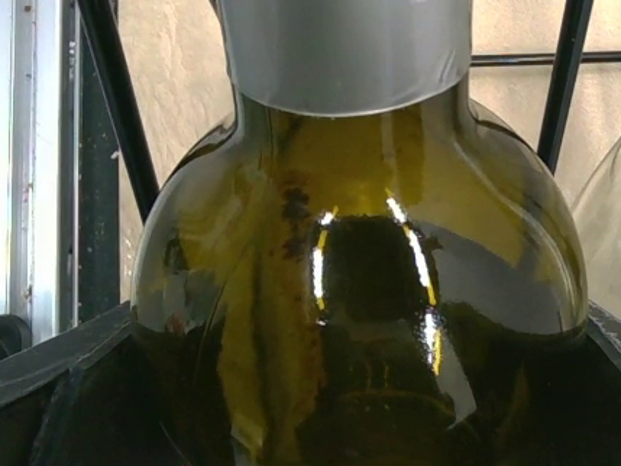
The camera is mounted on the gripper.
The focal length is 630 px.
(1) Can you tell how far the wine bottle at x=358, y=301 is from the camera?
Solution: Approximately 8.5 cm
